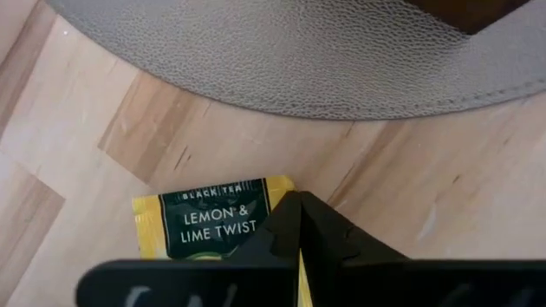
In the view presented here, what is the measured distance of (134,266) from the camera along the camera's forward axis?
35 mm

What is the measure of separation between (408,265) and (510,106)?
0.259 ft

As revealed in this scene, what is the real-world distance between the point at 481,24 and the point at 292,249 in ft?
0.276

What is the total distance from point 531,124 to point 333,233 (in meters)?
0.071

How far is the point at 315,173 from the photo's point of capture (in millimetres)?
96

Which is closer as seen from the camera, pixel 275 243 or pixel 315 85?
pixel 275 243

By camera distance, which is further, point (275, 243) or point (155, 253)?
point (155, 253)

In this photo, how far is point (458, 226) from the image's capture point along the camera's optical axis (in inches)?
3.57

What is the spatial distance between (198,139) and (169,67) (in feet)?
0.090

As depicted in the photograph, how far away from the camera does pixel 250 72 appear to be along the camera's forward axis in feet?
0.312

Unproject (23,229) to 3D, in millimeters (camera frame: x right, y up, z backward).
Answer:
(-107, -33, -119)

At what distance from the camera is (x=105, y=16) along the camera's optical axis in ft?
0.332

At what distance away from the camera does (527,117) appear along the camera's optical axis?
0.275ft

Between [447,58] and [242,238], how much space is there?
0.089 meters

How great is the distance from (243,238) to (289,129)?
0.136ft

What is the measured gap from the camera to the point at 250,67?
0.095m

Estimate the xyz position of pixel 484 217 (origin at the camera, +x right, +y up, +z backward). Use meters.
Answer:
(0.068, -0.021, -0.089)

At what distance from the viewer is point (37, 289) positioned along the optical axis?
122mm

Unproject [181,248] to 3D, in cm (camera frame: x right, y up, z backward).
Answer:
(-3.3, -3.4, -10.1)

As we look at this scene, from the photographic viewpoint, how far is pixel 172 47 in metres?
0.099

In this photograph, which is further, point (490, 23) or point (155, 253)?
point (155, 253)
